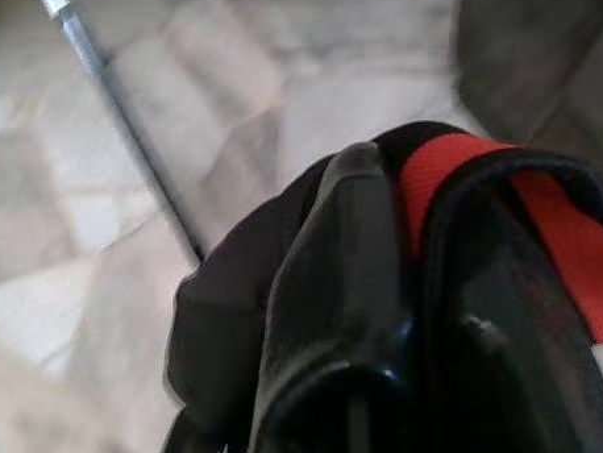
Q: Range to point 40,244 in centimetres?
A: 76.6
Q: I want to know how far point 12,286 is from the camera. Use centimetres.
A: 74.4
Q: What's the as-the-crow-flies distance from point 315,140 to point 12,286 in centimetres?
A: 46.9
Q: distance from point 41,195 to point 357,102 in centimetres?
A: 49.4
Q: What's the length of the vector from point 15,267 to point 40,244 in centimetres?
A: 4.4
